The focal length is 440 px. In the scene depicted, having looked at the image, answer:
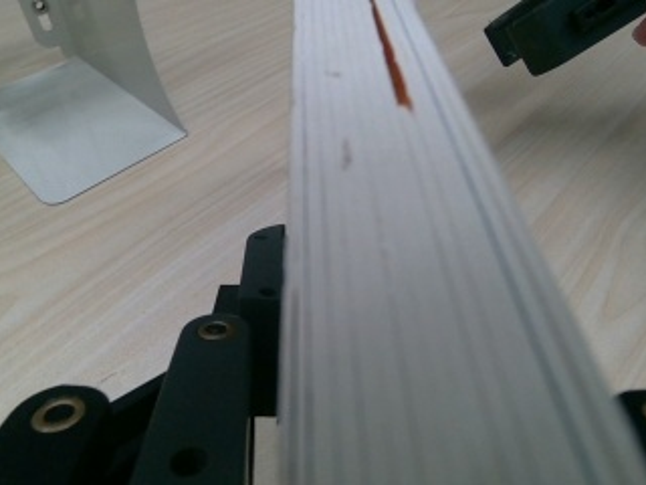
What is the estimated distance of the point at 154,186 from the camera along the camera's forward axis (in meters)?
0.214

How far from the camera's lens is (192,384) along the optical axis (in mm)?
66

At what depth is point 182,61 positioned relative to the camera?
30.3 cm

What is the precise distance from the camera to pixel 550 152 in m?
0.247

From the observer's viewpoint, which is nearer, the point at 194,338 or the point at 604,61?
the point at 194,338

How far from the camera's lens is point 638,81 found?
30.4cm

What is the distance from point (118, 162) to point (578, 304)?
0.733 ft

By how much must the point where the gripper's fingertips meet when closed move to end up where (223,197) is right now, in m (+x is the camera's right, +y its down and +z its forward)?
(-0.049, -0.029, 0.098)

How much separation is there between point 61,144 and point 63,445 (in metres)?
0.225

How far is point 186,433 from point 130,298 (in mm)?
128

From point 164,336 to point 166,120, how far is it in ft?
0.474

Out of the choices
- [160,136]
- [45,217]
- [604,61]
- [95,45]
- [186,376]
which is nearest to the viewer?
[186,376]

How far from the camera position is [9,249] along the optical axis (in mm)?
181

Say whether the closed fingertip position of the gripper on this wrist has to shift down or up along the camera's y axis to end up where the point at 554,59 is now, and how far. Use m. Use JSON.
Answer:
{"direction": "up", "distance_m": 0.075}

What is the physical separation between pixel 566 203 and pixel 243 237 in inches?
6.10

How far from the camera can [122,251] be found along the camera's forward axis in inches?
7.27

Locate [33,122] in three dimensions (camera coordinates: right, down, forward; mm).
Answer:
(-174, -72, 245)

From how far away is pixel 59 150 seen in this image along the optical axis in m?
0.228

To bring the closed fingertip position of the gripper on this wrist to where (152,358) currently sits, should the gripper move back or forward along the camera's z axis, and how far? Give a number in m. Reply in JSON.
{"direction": "forward", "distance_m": 0.040}

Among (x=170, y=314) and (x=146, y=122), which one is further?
(x=146, y=122)

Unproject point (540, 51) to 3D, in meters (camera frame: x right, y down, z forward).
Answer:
(0.082, -0.073, 0.175)

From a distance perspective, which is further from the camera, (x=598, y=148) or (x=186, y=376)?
(x=598, y=148)

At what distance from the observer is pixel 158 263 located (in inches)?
7.14

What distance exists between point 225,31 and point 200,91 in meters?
0.094

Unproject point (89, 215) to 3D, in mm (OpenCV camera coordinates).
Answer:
(-111, -13, 198)

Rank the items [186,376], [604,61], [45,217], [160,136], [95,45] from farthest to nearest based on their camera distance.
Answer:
1. [604,61]
2. [95,45]
3. [160,136]
4. [45,217]
5. [186,376]

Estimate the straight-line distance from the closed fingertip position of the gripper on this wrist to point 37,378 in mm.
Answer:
113
